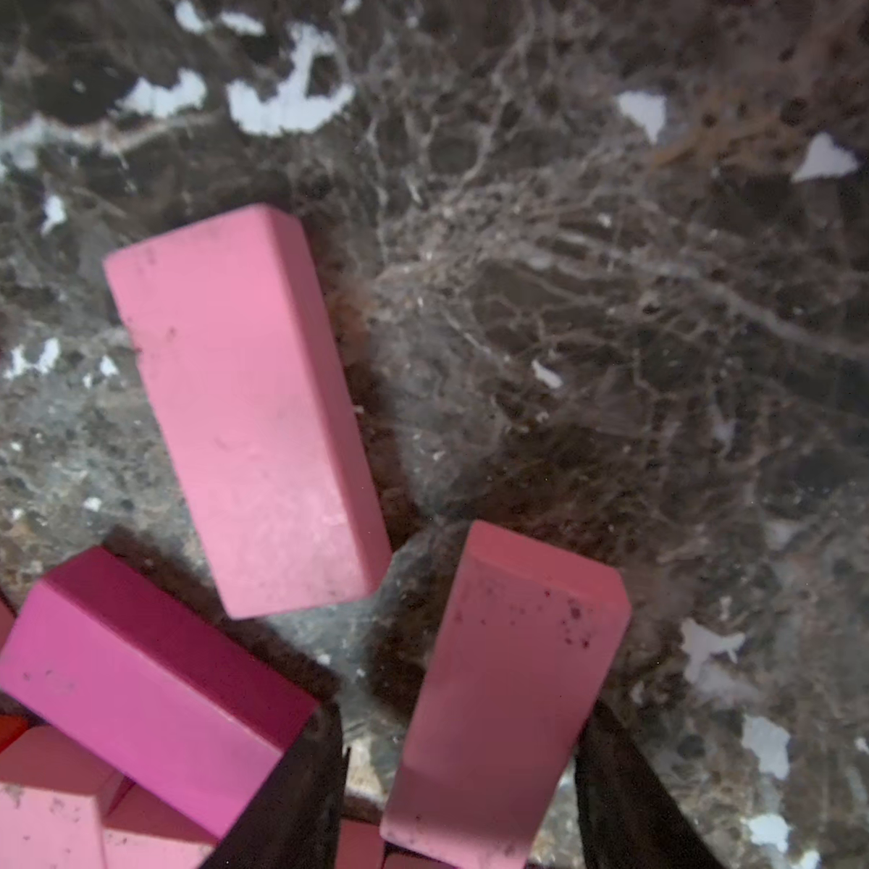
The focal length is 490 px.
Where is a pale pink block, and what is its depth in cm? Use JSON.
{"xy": [537, 613], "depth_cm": 8.1}
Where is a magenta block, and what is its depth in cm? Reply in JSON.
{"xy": [112, 662], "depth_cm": 9.5}
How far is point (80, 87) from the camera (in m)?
0.084
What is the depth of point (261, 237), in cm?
7.2
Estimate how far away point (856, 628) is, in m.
0.091
